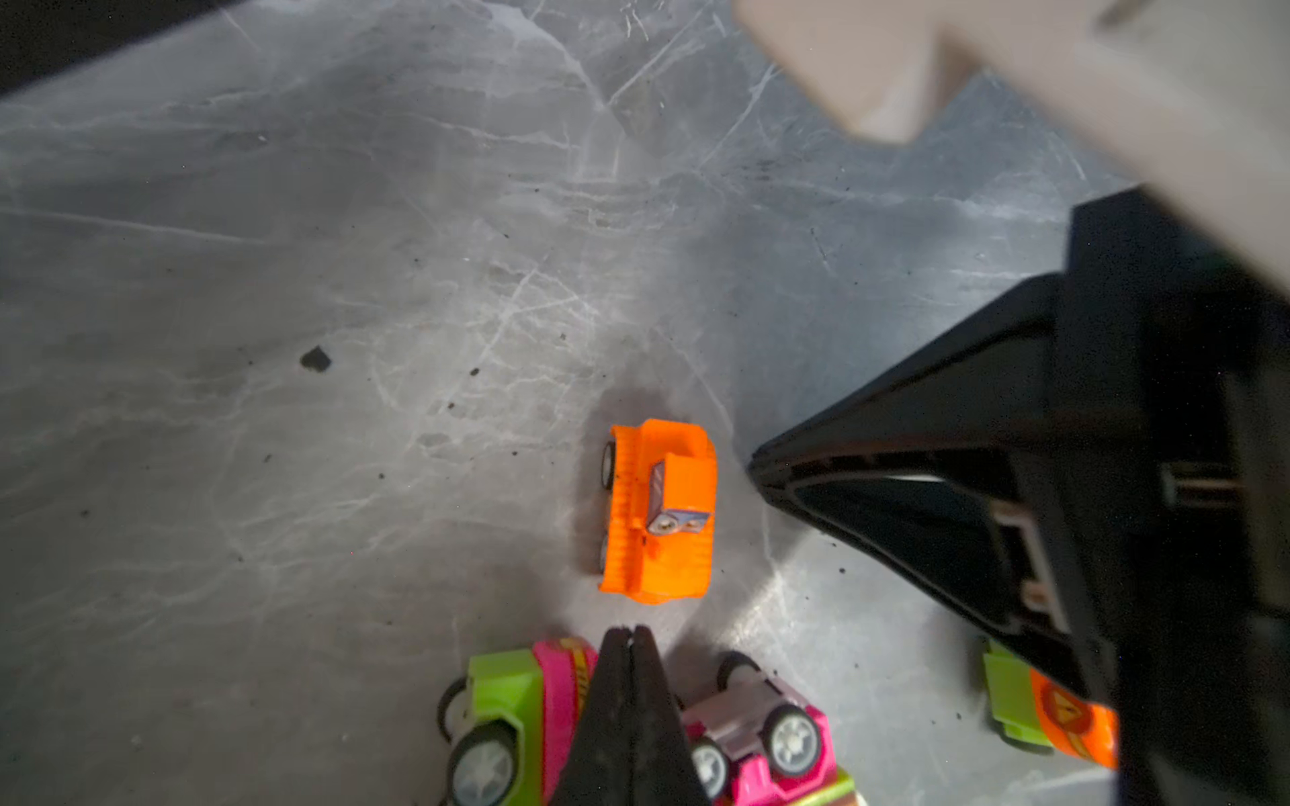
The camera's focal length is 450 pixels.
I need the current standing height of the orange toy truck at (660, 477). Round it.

It stands 3 centimetres high.

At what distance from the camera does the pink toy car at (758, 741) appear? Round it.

Approximately 10 centimetres.

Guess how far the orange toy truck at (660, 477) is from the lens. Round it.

Approximately 11 centimetres.

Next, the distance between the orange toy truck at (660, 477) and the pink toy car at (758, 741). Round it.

About 6 centimetres.

